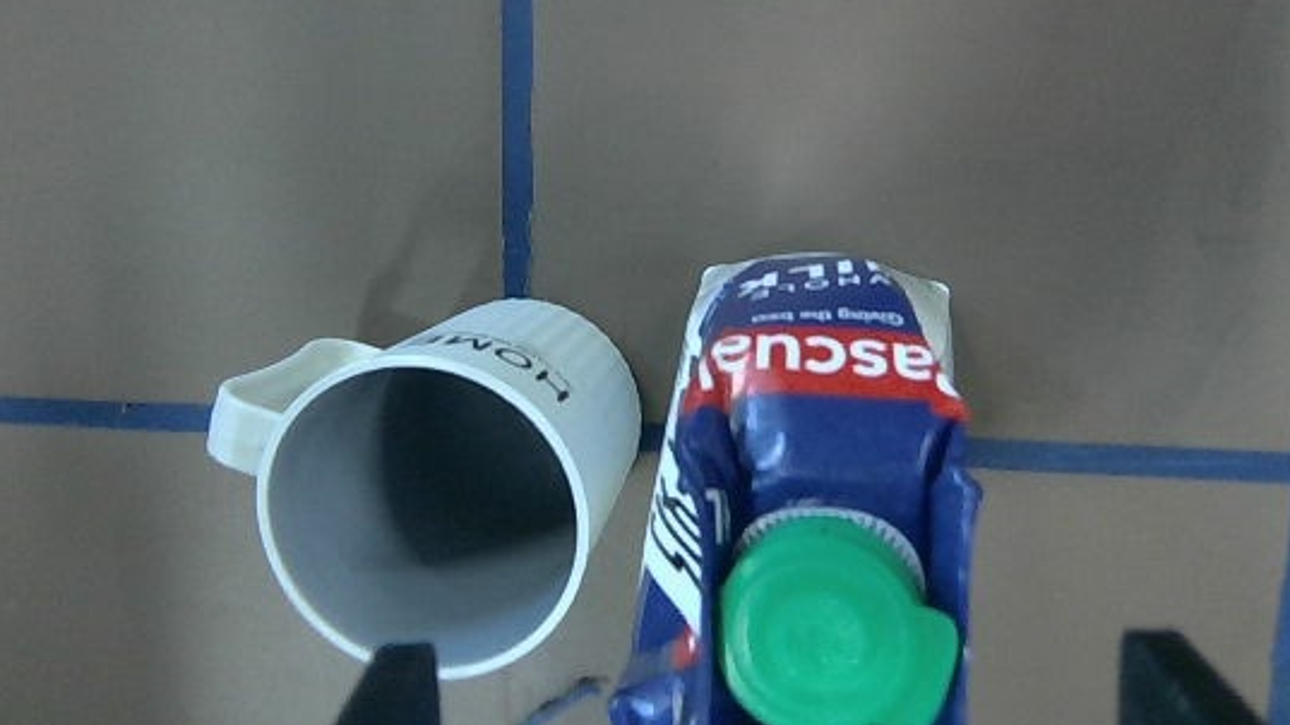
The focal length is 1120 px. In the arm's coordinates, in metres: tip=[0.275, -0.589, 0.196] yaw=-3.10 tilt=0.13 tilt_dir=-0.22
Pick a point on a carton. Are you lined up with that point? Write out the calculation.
Carton: pixel (817, 574)
Going straight down, the gripper lands at: (773, 650)
Offset right in the image ≈ 0.006 m
Offset up in the image ≈ 0.011 m
Image right, in the arm's axes = (cos(yaw), sin(yaw)) = (cos(-3.10), sin(-3.10)) = (-0.999, -0.042)
Image up, in the arm's axes = (-sin(yaw), cos(yaw)) = (0.042, -0.999)
Move = offset right × image right + offset up × image up = 0.006 × (-0.999, -0.042) + 0.011 × (0.042, -0.999) = (-0.006, -0.011) m
New position = tip + move = (0.275, -0.589) + (-0.006, -0.011) = (0.269, -0.600) m
Distance to move = √((-0.006)² + (-0.011)²) = 0.013 m
Lined up (within 0.02 m)? 0.013 < 0.02, so yes
